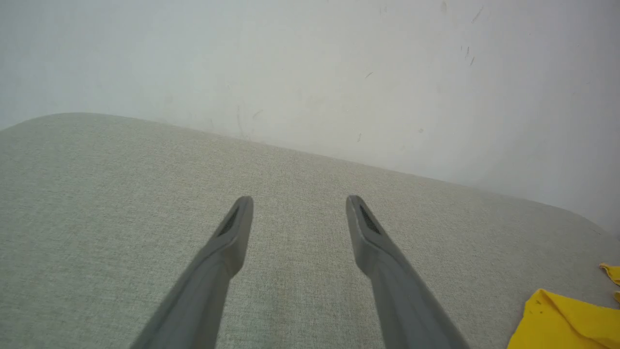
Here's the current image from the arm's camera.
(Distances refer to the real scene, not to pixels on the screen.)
Operator: Estimate the distance that separates the spot at pixel 150,158 and the spot at pixel 286,144.
Robot: roughly 0.304 metres
Operator: Length of the straight line joining the spot at pixel 335,274 and the spot at pixel 514,302?
Robot: roughly 0.182 metres
Operator: How distant is the spot at pixel 82,255 from the spot at pixel 253,333?
Robot: roughly 0.140 metres
Operator: What's the depth of the spot at pixel 335,274 in this frame?
Robot: roughly 0.205 metres
